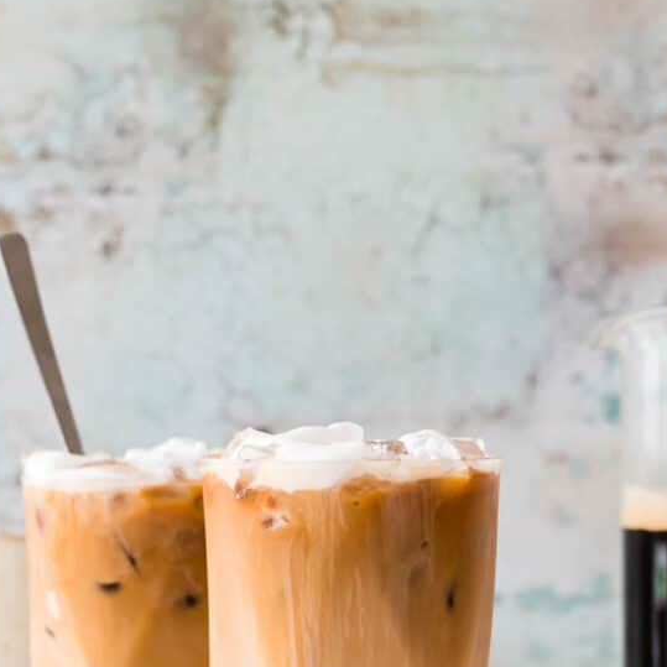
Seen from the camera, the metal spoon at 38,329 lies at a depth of 66.4 cm.
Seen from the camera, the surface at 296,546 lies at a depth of 57.1 cm.
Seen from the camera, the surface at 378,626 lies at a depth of 57.2 cm.
